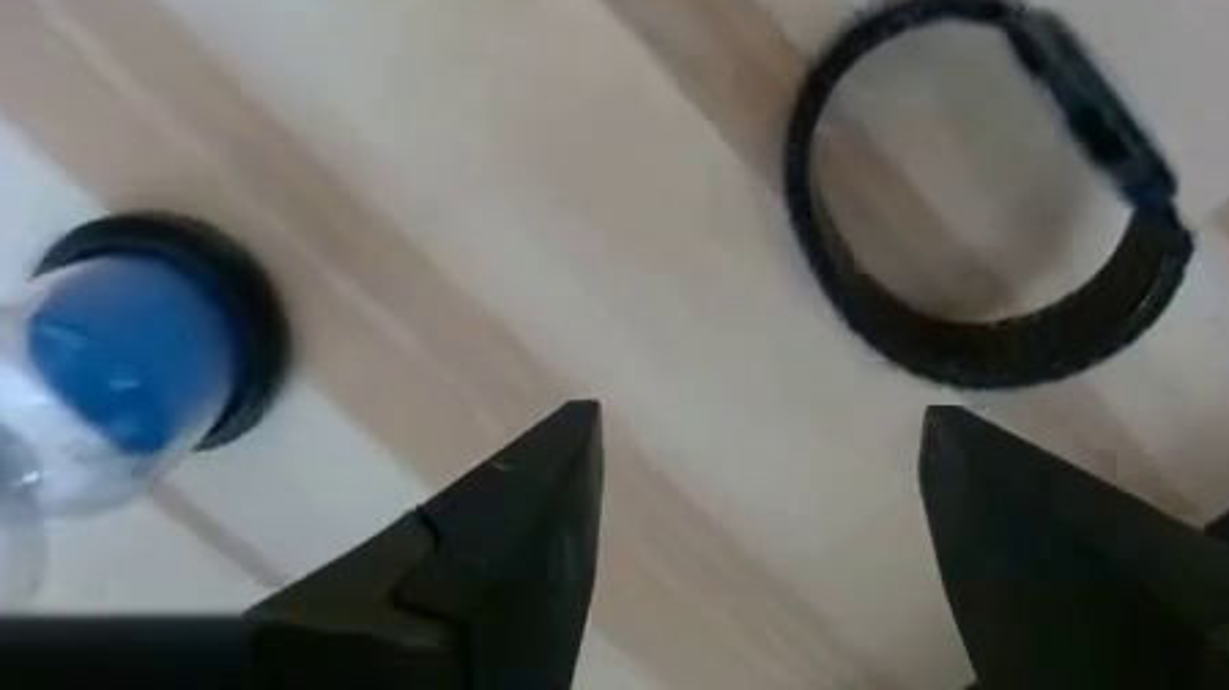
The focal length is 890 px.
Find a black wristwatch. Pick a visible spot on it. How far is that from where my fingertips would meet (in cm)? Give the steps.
Where the fingertips would meet: at (767, 440), depth ≈ 10.9 cm
Black wristwatch: at (1022, 351), depth ≈ 15.1 cm
Ahead = object depth - fingertip depth = 15.1 - 10.9 = 4.2 cm
Right of the fingertips ≈ 4.8 cm
Down from the fingertips ≈ -0.8 cm
Distance = sqrt(ahead^2 + right^2 + down^2) = sqrt(4.2^2 + 4.8^2 + (-0.8)^2) = 6.4 cm
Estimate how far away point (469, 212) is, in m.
0.158
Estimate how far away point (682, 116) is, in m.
0.153
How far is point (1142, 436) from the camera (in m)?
0.176
